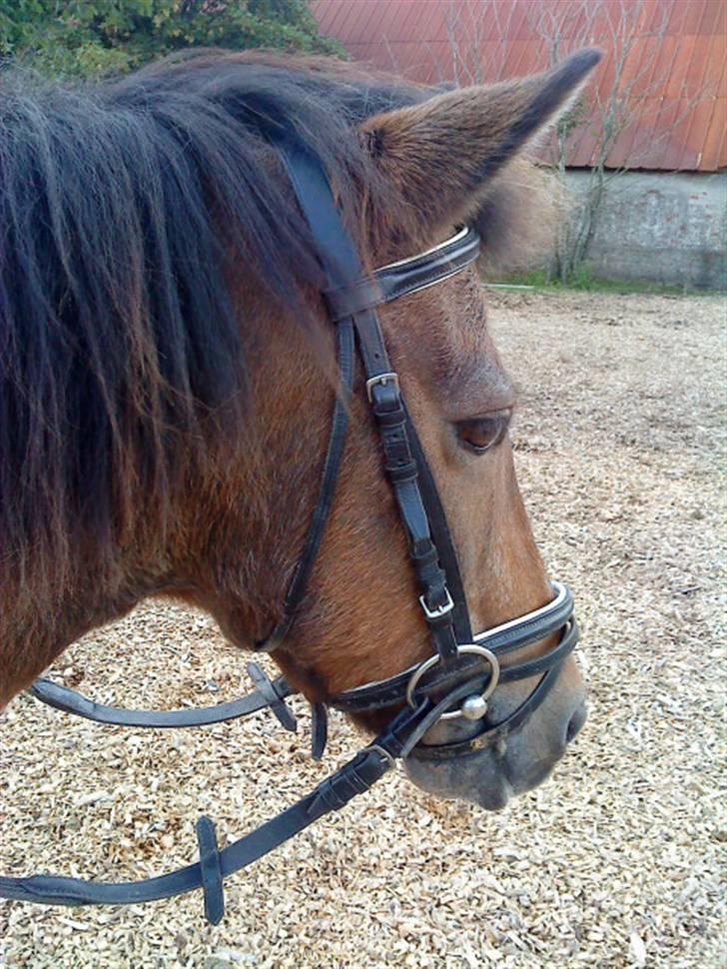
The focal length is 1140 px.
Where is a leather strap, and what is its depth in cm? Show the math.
Position in the image: (380, 386)
Opposite edges: (301, 146), (456, 657)
Size in the image = sqrt((456 - 301)^2 + (657 - 146)^2) = 534 px
Actual size ≈ 41.1 cm
Distance = focal length * actual size / size in the image = 1140 * 41.1 / 534 = 87.7 cm
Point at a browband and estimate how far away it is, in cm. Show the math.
Position in the image: (403, 277)
Opposite edges: (330, 309), (477, 243)
Size in the image = sqrt((477 - 330)^2 + (309 - 243)^2) = 161 px
Actual size ≈ 12.6 cm
Distance = focal length * actual size / size in the image = 1140 * 12.6 / 161 = 89.2 cm
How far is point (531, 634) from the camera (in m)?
1.005
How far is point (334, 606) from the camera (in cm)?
93.5
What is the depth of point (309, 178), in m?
0.862
